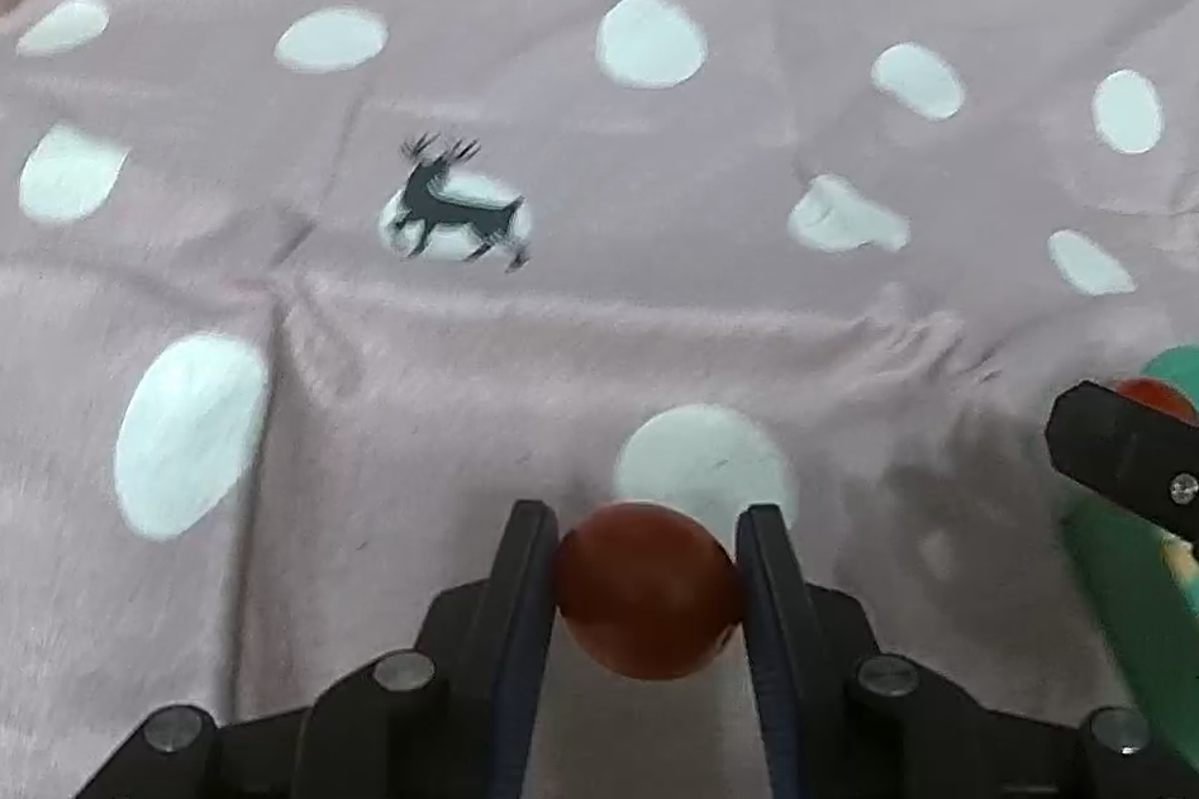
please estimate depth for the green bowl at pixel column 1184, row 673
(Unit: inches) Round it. 7in
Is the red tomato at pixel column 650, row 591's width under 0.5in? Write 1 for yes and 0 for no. 0
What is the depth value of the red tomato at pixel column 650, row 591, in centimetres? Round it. 11cm
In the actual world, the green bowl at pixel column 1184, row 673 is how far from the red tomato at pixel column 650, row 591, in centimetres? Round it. 20cm
